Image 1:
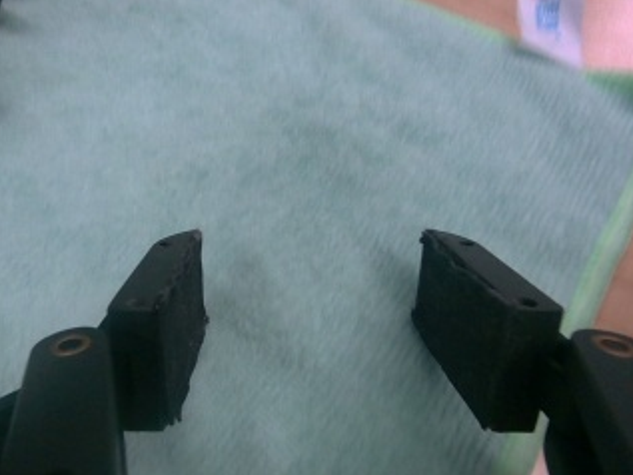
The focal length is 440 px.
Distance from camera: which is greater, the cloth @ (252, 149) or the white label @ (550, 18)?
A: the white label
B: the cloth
A

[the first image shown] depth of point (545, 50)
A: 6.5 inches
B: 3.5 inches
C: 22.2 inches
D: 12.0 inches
A

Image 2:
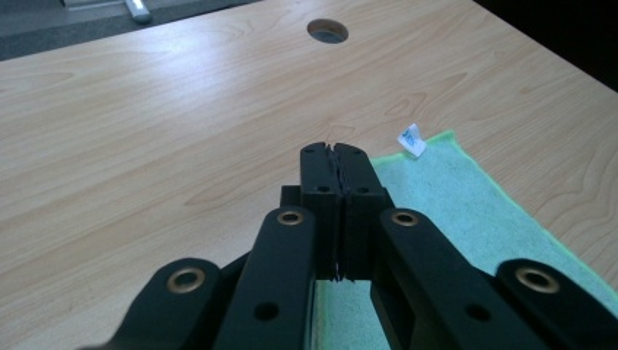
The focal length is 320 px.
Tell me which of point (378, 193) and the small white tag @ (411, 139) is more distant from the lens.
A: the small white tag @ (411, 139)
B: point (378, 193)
A

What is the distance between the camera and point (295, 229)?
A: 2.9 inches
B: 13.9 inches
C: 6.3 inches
A

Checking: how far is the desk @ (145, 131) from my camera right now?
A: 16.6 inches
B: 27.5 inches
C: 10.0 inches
C

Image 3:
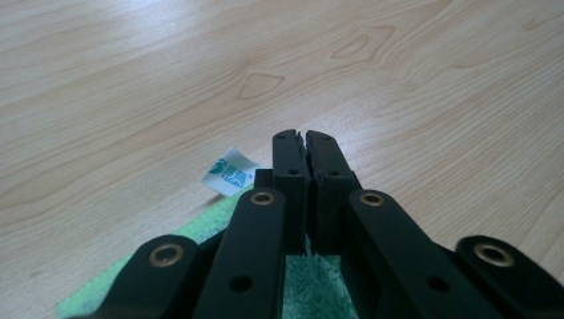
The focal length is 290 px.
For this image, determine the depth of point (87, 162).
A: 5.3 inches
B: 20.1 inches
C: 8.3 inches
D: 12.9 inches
A

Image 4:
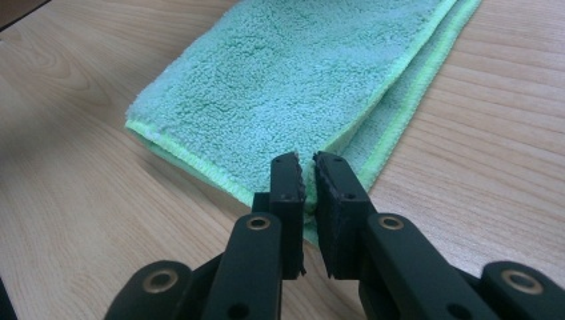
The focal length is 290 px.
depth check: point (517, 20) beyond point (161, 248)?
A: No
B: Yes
B

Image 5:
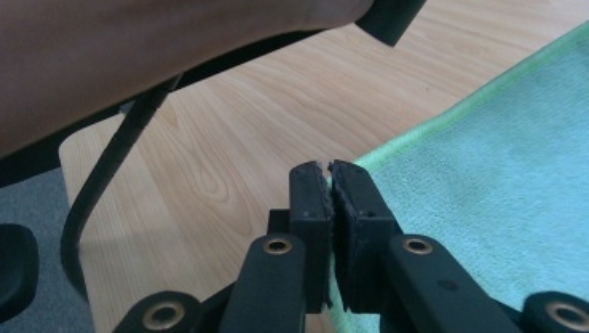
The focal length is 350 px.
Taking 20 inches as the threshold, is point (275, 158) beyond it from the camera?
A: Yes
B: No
B

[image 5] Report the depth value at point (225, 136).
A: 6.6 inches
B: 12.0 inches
B

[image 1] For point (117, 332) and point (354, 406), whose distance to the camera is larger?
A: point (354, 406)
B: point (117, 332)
A

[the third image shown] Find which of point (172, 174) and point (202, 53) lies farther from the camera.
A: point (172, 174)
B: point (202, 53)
B

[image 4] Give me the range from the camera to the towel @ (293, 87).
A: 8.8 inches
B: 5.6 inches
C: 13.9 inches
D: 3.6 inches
B

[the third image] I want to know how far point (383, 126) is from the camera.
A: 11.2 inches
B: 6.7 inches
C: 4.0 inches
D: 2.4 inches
B

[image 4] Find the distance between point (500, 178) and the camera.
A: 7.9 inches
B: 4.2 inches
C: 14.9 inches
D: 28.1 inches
B

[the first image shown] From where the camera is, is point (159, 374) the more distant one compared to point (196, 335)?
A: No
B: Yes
A

